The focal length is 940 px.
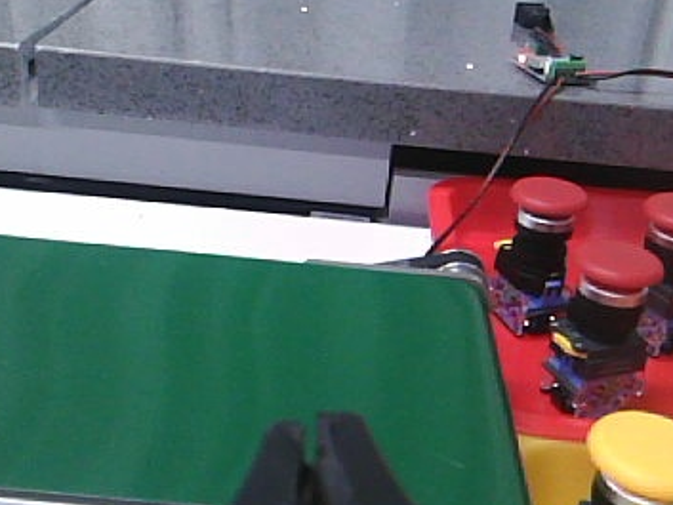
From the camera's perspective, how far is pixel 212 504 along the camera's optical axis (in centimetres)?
26.5

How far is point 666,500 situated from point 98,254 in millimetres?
232

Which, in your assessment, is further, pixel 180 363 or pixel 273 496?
pixel 180 363

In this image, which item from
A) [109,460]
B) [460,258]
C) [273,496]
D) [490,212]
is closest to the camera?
[273,496]

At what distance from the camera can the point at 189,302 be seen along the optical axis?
360 mm

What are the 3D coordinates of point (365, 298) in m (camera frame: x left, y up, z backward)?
(-0.011, -0.018, -0.374)

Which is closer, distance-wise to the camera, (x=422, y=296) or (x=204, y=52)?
(x=422, y=296)

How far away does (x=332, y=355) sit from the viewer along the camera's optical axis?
1.104 ft

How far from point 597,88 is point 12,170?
372 mm

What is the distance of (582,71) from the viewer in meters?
0.566

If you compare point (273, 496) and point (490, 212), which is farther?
point (490, 212)

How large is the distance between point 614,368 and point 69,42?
0.366 metres

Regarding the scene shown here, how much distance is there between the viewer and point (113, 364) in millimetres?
320

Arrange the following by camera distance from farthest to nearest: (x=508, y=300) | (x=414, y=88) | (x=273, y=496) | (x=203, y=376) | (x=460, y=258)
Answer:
(x=414, y=88) → (x=508, y=300) → (x=460, y=258) → (x=203, y=376) → (x=273, y=496)

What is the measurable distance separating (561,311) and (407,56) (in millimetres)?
210

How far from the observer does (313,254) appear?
1.824ft

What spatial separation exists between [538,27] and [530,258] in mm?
272

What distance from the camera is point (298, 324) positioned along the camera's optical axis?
1.155ft

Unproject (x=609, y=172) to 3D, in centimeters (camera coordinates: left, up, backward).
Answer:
(-16.6, 4.9, -57.8)

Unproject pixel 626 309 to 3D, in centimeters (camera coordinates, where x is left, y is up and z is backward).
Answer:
(-12.2, -2.4, -40.2)

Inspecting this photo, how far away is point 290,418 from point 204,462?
0.113 feet

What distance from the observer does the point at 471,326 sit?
0.361 metres

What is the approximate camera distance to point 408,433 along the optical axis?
302mm
